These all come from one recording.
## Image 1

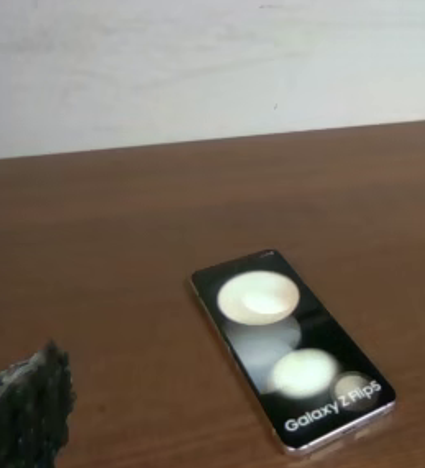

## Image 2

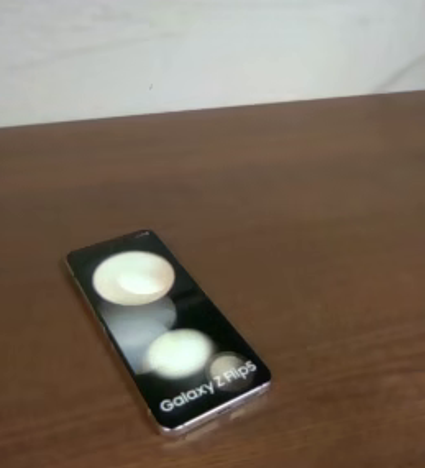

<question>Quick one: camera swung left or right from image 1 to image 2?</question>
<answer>right</answer>
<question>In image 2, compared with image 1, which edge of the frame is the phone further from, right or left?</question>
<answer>right</answer>
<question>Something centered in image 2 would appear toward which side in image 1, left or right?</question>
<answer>right</answer>
